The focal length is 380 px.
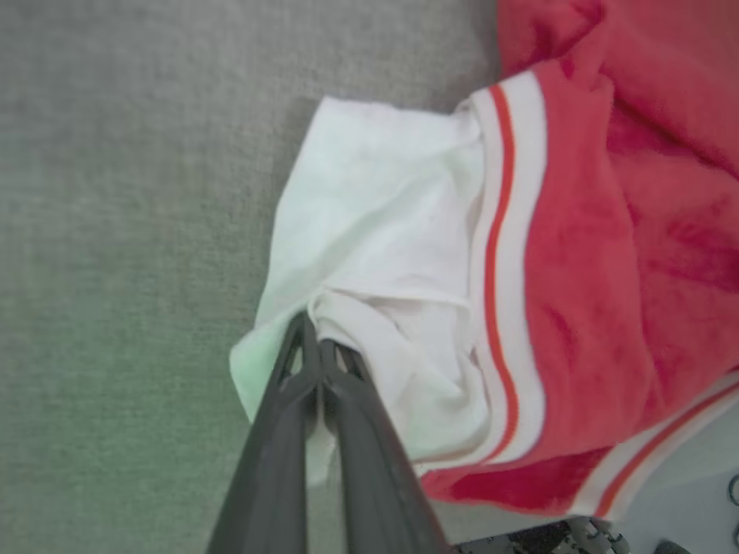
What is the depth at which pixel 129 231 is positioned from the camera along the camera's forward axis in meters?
0.097

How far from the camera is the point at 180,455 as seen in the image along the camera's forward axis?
4.37 inches

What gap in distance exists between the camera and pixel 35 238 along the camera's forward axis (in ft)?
0.291

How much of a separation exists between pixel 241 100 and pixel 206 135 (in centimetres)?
1.4

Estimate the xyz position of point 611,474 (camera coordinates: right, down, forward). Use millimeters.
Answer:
(104, 86, 176)

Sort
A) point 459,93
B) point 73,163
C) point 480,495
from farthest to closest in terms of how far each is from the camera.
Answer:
point 480,495 > point 459,93 > point 73,163

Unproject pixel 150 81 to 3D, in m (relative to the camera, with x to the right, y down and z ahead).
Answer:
(-0.059, -0.053, 0.094)

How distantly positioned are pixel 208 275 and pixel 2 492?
8.6 cm

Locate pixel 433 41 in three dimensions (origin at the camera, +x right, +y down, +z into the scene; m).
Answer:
(0.021, -0.077, 0.123)

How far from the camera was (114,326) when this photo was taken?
98mm

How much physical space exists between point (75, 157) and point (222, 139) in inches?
1.55

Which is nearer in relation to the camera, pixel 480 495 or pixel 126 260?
pixel 126 260

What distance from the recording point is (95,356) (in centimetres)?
9.7

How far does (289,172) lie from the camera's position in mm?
111

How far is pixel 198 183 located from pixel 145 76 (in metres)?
0.032

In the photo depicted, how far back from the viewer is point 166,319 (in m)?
0.103

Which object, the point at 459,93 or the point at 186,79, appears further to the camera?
the point at 459,93

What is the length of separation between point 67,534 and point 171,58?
0.471ft

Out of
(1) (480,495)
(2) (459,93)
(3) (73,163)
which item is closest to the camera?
(3) (73,163)

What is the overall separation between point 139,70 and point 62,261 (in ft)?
0.184

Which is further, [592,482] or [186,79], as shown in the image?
[592,482]

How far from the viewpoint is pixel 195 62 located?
3.86 inches

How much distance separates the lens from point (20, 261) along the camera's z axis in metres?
0.088
